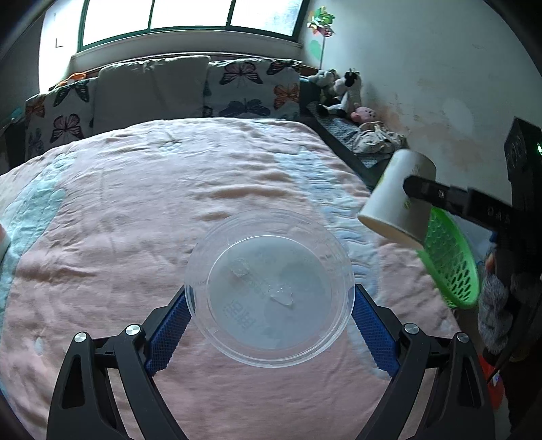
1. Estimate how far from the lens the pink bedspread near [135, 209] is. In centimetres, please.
Looks like 21.4 centimetres.
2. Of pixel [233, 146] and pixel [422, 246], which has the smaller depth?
I'd say pixel [422, 246].
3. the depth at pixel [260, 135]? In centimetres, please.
39.6 centimetres, roughly.
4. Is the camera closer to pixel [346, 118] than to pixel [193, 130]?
No.
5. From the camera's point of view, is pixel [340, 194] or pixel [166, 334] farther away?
That would be pixel [340, 194].
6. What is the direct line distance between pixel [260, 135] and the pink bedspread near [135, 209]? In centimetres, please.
About 28.8 centimetres.
